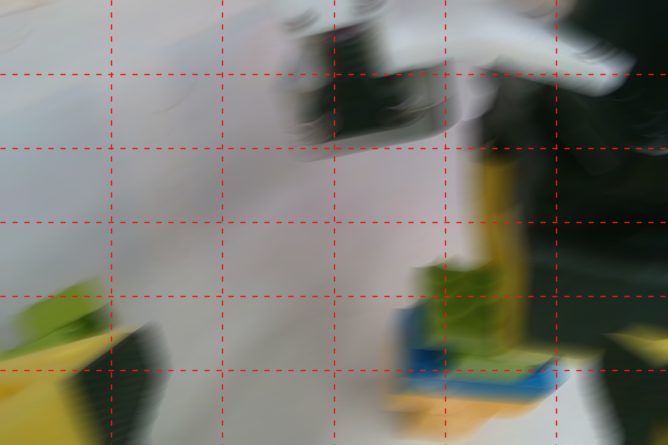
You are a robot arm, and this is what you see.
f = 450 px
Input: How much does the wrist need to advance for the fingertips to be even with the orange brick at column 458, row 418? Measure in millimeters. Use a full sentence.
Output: Ignoring sideways offset, the orange brick at column 458, row 418 is ahead of the fingertips along the gripper's pointing direction by 76 mm.
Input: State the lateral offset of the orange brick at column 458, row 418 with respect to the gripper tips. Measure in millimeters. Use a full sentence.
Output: The horizontal offset in the image from the tool tip to the orange brick at column 458, row 418 is 42 mm to the right.
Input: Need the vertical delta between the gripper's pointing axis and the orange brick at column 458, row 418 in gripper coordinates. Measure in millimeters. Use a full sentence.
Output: To bring the jaws onto the orange brick at column 458, row 418 vertically in the wrist view, the gripper should travel 122 mm down.
